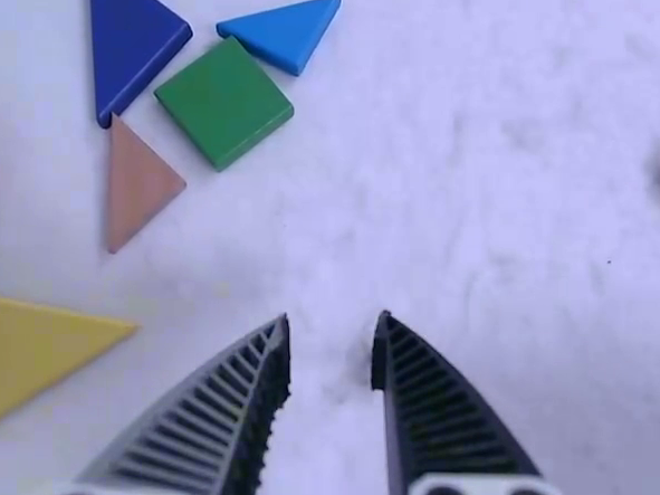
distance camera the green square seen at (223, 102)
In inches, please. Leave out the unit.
7.1
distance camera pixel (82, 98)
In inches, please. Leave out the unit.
7.3
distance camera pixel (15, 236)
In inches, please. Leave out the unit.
7.0
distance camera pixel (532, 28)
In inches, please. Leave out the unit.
7.8
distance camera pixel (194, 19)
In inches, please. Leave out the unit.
7.6
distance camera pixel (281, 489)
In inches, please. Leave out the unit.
6.7
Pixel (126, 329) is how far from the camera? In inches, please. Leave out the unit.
6.5
